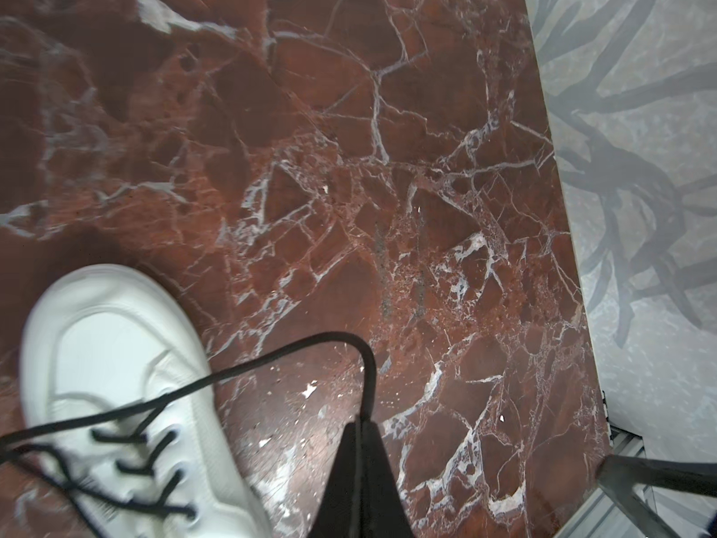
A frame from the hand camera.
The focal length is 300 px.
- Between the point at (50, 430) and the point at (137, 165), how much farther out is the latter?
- Approximately 0.055m.
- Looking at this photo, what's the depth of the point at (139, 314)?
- Approximately 0.176m.
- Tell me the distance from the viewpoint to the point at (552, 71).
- Approximately 0.456m.
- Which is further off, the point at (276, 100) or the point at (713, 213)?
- The point at (713, 213).
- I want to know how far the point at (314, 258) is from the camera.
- Approximately 0.267m.
